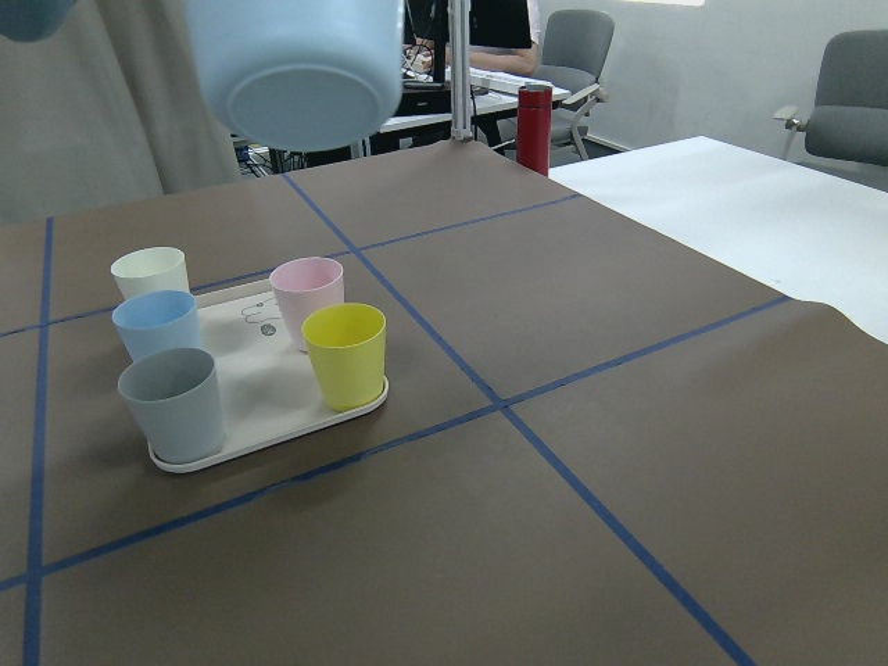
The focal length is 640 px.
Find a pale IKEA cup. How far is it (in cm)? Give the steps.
Location: (307, 283)
Opposite edges: (280, 311), (343, 289)
Size in the image = sqrt((343 - 280)^2 + (311 - 289)^2) = 67 px
Physical size ≈ 6.9 cm
Distance from the camera = focal length * physical size / size in the image = 640 * 6.9 / 67 = 65.9 cm
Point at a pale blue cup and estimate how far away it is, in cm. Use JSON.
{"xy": [156, 322], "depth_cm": 64.3}
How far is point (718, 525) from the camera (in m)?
0.48
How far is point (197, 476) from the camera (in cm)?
54.7
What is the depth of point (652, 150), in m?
1.58
